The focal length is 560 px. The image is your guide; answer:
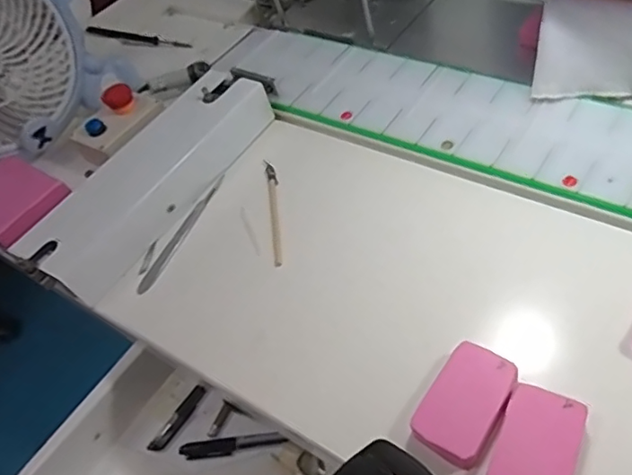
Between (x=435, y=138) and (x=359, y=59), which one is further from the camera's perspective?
(x=359, y=59)

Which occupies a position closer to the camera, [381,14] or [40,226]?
[40,226]

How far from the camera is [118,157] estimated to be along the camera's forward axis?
0.547m

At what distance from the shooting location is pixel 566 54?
0.485 metres

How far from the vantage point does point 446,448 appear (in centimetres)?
32.9

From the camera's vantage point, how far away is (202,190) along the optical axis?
0.550 meters

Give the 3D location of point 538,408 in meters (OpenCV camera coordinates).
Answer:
(0.138, 0.105, 0.329)

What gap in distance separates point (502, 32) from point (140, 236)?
0.518 metres

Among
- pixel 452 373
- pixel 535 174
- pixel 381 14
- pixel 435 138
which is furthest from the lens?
pixel 381 14

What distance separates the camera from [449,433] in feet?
1.102

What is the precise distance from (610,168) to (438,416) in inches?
10.02

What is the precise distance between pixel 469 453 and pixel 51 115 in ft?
1.797

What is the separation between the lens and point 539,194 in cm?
44.4

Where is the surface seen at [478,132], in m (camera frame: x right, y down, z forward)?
(0.152, -0.097, 0.499)

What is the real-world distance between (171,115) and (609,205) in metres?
0.413

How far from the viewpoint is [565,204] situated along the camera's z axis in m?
0.431

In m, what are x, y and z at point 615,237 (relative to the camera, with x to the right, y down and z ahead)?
(0.232, 0.000, 0.403)

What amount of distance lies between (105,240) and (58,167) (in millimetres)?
220

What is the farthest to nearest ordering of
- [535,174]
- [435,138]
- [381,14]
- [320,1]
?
1. [320,1]
2. [381,14]
3. [435,138]
4. [535,174]

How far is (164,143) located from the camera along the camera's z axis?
0.542 meters

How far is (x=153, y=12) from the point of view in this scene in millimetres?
848

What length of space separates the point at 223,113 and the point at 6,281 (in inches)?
45.49

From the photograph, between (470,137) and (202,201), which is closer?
(470,137)
